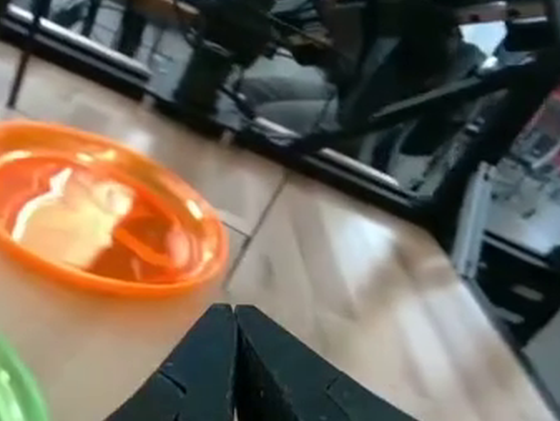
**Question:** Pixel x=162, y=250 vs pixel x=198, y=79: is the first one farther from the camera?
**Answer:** no

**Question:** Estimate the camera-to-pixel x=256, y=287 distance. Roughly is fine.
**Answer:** about 422 mm

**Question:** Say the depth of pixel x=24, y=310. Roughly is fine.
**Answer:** about 274 mm

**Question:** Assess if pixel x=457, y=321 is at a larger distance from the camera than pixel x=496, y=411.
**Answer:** yes

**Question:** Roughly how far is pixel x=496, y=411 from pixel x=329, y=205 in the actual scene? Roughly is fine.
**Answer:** about 301 mm

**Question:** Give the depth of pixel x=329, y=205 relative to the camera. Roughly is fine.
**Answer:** about 672 mm

